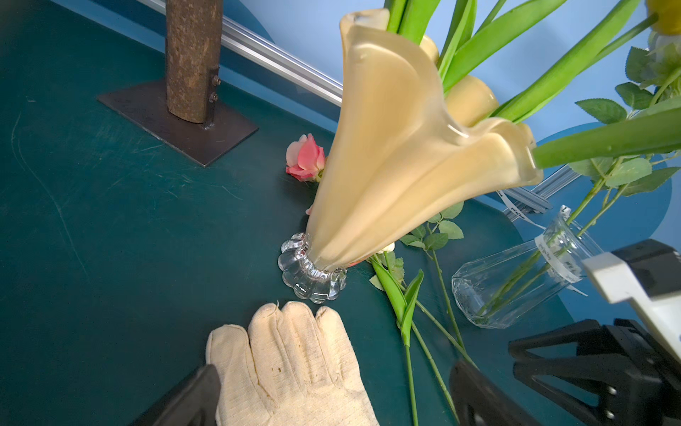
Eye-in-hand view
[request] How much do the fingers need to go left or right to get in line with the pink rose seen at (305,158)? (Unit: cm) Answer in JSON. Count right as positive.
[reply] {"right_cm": -4.5}
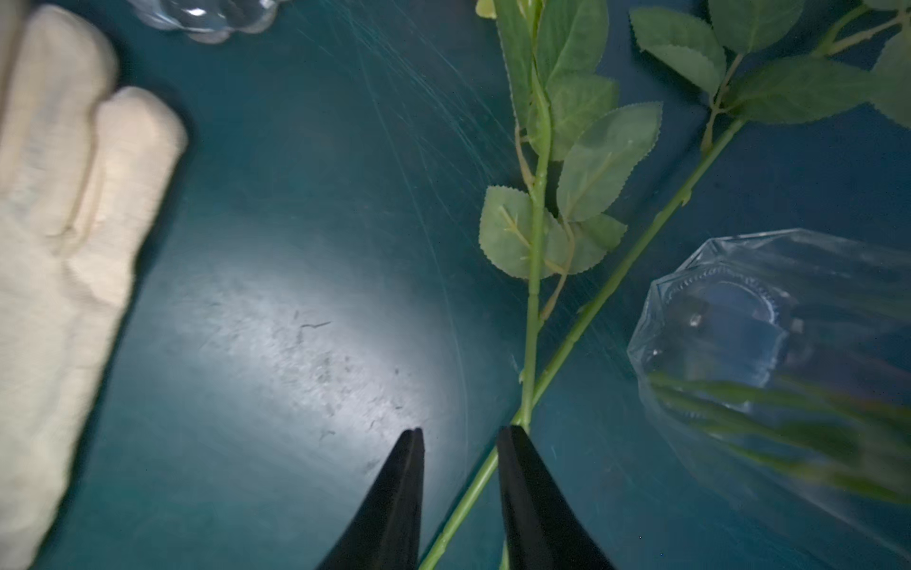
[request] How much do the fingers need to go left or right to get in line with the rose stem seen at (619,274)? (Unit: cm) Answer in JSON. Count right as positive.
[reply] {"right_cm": 8.4}
